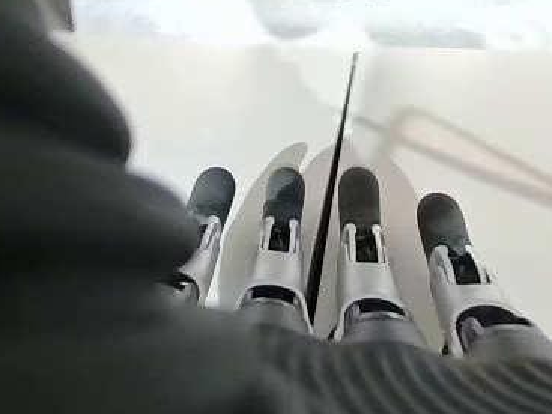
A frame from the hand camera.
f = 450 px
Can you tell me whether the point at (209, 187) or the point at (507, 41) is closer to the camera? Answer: point at (209, 187)
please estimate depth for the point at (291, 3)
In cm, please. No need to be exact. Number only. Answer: 55
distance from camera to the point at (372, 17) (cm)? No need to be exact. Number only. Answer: 56
